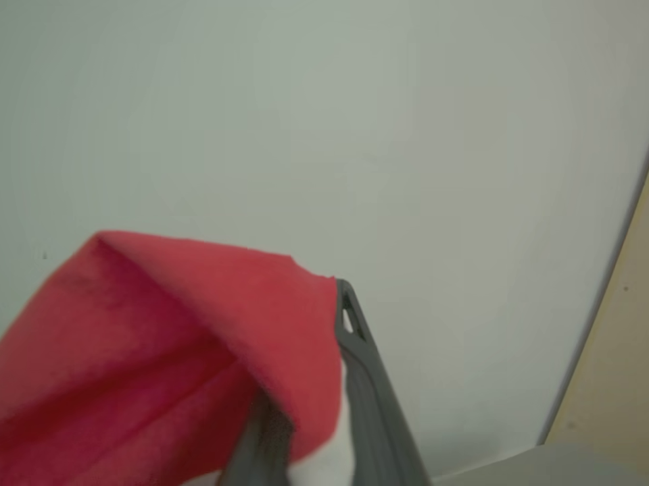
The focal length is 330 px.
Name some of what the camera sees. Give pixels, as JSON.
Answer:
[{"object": "clothing", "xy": [159, 352]}]

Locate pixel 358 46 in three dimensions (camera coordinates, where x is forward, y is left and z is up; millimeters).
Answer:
(434, -43, 250)

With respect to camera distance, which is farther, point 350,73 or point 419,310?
point 419,310

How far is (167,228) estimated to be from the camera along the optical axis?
0.416 metres

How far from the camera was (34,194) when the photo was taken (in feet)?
1.194

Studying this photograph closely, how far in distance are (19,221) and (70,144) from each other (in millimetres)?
103

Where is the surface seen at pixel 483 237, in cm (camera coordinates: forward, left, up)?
(57.9, -27.9, 0.9)

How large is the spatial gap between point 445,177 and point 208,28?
37.4 centimetres

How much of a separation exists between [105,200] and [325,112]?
0.285 meters

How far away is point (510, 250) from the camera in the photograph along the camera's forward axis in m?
0.606

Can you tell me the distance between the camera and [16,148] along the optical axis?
0.352 meters

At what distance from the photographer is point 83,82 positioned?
1.193 ft

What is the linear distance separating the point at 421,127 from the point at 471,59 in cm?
12.8

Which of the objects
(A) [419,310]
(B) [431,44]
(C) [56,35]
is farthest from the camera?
(A) [419,310]

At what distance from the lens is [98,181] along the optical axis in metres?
0.384

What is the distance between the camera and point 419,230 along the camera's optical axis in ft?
1.728

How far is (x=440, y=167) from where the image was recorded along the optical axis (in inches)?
20.31
